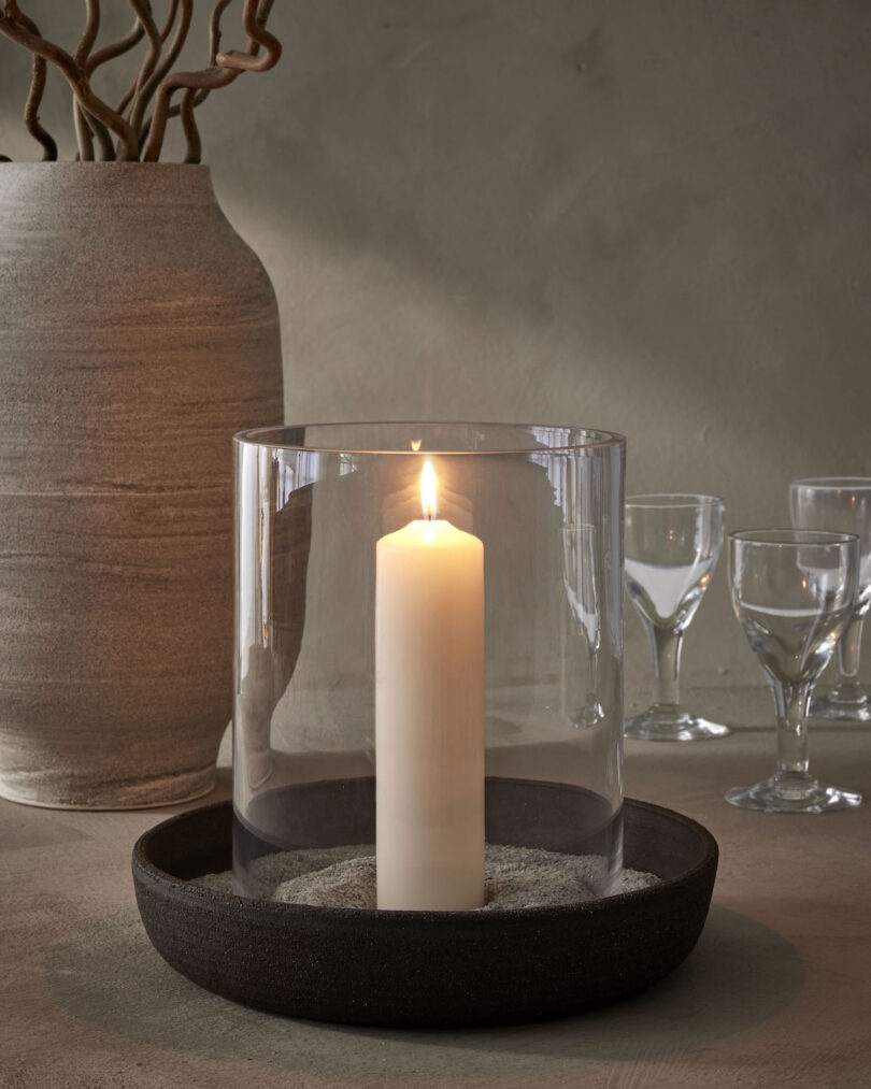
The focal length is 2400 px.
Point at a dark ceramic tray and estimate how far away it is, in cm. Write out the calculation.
Pixel: (425, 942)
Opposite edges: (151, 933), (703, 925)
Span in the image = √((703 − 151)² + (933 − 925)²) = 552 px
Real span ≈ 26.1 cm
Depth = focal length × real span / span in the image = 2400 × 26.1 / 552 = 113.5 cm
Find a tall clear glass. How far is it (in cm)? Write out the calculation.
Pixel: (429, 652)
Opposite edges: (419, 910), (436, 426)
Span in the image = √((436 − 419)² + (910 − 426)²) = 484 px
Real span ≈ 24.0 cm
Depth = focal length × real span / span in the image = 2400 × 24.0 / 484 = 119.0 cm
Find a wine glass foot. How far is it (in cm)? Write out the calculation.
Pixel: (791, 797)
Opposite edges: (725, 794), (861, 799)
Span in the image = √((861 − 725)² + (799 − 794)²) = 136 px
Real span ≈ 9.2 cm
Depth = focal length × real span / span in the image = 2400 × 9.2 / 136 = 162.4 cm
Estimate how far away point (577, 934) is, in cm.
111.9
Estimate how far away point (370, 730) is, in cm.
120.7
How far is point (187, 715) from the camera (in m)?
1.661
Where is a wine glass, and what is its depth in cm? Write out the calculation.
Pixel: (794, 645)
Opposite edges: (791, 811), (794, 529)
Span in the image = √((794 − 791)² + (811 − 529)²) = 282 px
Real span ≈ 18.3 cm
Depth = focal length × real span / span in the image = 2400 × 18.3 / 282 = 155.7 cm
